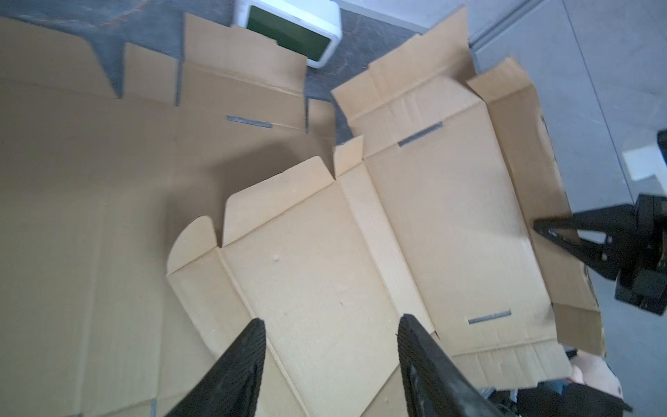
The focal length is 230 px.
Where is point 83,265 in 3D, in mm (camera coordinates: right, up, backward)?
(-226, -58, -211)

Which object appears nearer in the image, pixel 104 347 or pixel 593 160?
pixel 104 347

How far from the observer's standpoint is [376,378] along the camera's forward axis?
32.3cm

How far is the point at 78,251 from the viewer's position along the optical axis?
0.211 meters

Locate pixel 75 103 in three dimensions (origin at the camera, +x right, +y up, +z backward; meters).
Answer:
(-0.252, 0.085, -0.228)

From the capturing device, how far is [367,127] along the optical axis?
1.090 ft

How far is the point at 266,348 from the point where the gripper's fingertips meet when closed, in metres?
0.208

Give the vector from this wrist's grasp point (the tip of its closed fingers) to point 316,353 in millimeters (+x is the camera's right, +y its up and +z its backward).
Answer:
(-20, -127, -191)

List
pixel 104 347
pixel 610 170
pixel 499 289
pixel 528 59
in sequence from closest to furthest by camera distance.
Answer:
pixel 104 347, pixel 499 289, pixel 610 170, pixel 528 59

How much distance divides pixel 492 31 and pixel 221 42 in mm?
733

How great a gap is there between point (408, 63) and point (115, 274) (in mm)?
370

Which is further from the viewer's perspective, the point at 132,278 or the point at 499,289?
the point at 499,289

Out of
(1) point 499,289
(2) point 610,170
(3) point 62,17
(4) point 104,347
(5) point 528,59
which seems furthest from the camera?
(5) point 528,59

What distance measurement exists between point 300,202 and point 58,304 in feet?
0.755

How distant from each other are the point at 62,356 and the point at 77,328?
0.065 feet

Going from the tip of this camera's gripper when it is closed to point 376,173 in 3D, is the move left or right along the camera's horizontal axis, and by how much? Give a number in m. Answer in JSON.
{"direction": "right", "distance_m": 0.065}

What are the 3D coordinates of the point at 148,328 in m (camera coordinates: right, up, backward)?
(-0.177, -0.118, -0.224)

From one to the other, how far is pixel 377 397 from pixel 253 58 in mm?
458

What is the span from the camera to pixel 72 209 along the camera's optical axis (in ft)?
0.702

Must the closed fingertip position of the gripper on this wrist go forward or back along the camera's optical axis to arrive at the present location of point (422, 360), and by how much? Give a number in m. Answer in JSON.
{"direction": "back", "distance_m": 0.026}

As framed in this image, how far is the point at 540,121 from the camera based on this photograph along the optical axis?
0.253 m

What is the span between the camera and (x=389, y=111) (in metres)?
0.316

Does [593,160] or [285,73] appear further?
[593,160]

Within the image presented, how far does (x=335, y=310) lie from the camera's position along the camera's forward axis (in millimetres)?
304

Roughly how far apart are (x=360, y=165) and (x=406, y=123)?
0.084 meters

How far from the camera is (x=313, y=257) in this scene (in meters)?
0.297

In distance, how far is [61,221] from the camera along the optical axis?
209 mm
